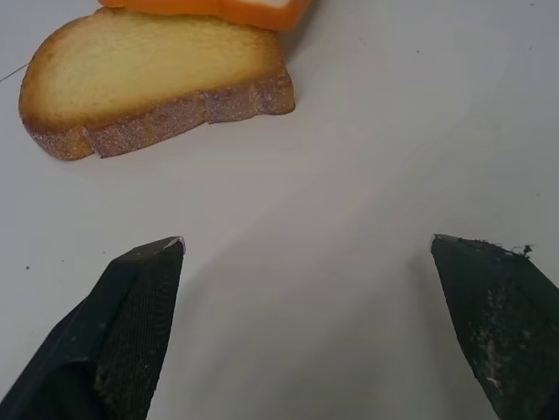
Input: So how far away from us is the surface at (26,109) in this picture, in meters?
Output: ~0.165 m
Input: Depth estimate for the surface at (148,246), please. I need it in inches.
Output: ~3.6 in
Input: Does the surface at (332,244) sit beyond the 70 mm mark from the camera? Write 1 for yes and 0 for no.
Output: 1
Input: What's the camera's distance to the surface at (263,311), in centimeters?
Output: ~11.1 cm
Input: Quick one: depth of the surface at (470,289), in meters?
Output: ~0.082 m
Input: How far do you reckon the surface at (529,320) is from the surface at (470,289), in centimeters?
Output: ~1.8 cm
